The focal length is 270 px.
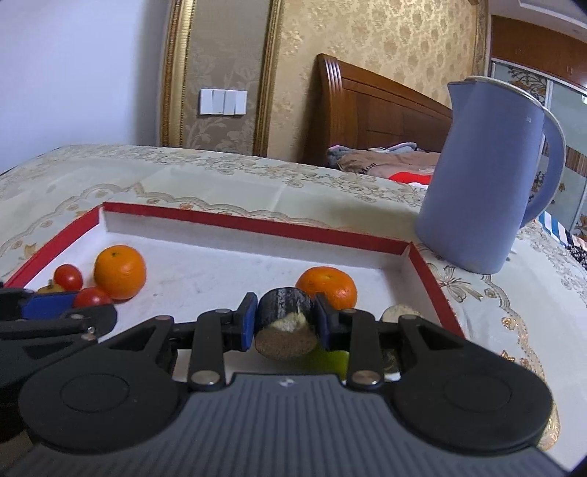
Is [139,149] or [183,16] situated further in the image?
[183,16]

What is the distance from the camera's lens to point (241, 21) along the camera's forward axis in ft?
2.39

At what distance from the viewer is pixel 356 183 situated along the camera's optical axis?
0.50 m

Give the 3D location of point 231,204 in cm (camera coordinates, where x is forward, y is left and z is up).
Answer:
(34.9, 7.2, 3.7)

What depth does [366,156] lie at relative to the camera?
1.06 meters

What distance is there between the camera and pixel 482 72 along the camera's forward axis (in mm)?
1877

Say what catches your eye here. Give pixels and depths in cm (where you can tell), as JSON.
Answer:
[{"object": "blue jug", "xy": [488, 176], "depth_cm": 24.5}, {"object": "smaller orange", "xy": [327, 290]}]

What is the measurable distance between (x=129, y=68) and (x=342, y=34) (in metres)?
0.94

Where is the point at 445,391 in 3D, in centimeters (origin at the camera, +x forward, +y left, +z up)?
(4.6, -3.6, -3.5)

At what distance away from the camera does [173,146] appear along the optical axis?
0.82m

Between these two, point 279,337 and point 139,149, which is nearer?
point 279,337

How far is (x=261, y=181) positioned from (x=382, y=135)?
3.638 ft

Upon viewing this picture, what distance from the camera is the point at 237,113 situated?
901 millimetres

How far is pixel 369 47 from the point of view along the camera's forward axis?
3.707 feet

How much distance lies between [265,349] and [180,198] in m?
0.28

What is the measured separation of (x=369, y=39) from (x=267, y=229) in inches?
55.10

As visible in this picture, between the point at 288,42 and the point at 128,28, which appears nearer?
the point at 128,28

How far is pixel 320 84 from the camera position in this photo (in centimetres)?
108.8
